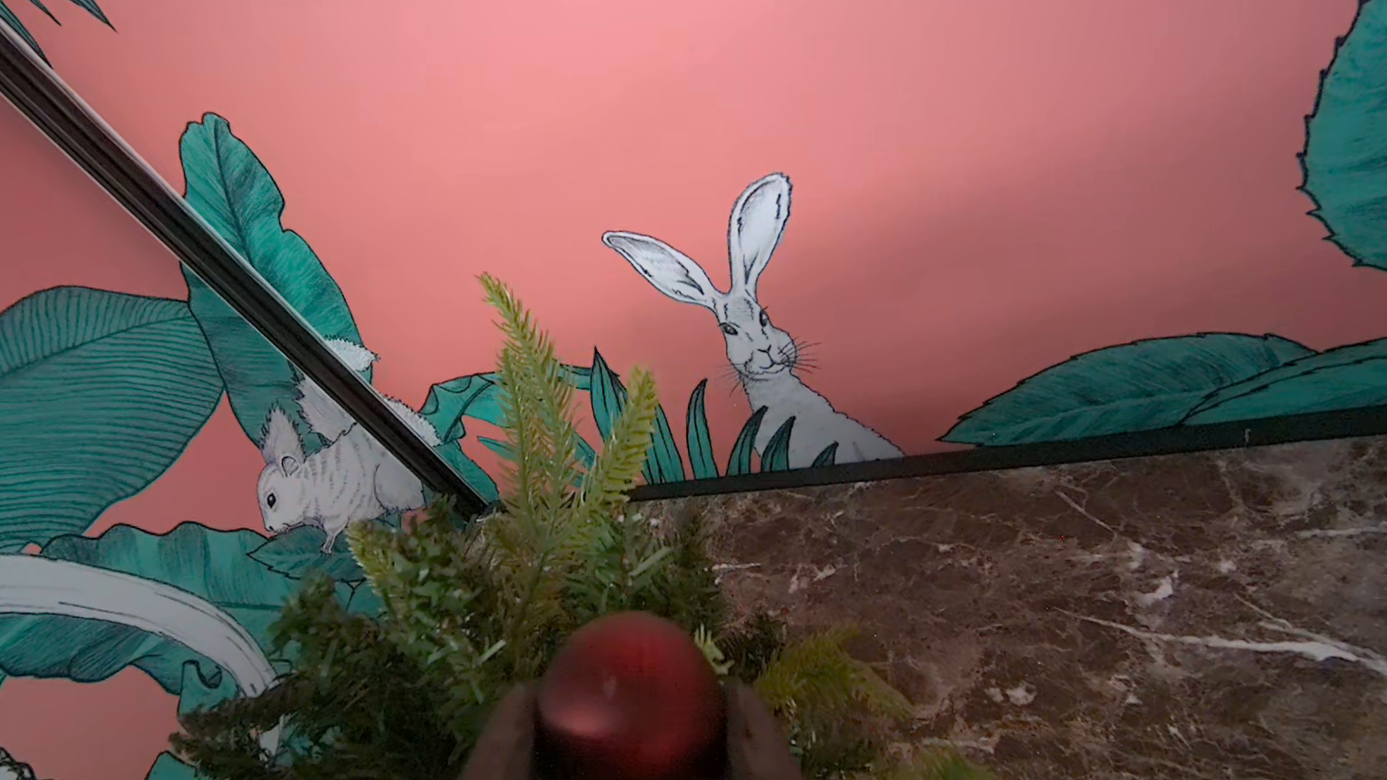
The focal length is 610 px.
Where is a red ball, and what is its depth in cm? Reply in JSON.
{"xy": [632, 703], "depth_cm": 7.8}
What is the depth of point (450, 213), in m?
0.560
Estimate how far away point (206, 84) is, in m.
0.551
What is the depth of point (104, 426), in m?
0.598
